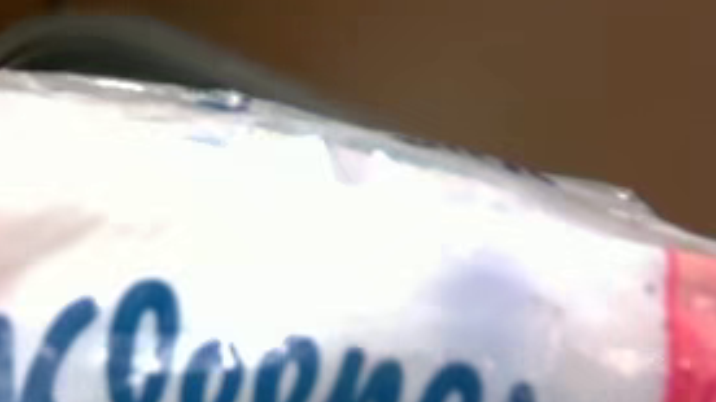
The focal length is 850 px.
**What's the distance to point (203,258) from the camera position, in centimetres? Answer in a sentence.**
It's roughly 6.1 cm from the lens.

**At what distance from the camera does point (499,86) appear, in centimetres? Tell me briefly.**
57.4 cm or so.

**How far is point (273,55) from where the picture was taken, in centimetres? Tell me briefly.**
Around 64.1 cm.

**Which one's nearer, point (652,120) or point (159,379)? Tell me briefly.**
Looks like point (159,379).

**Tell me how far into the scene point (66,234) sits, measured from the camera. In centimetres, please. Tell me briefly.**
Looks like 5.9 cm.

**Could you estimate how far point (455,71) is from the camera, in centimetres? Answer in a sentence.**
Point (455,71) sits about 58.0 cm away.

**need distance point (66,234) to point (499,86)
In centimetres, please. Tell me briefly.**
53.2 cm or so.

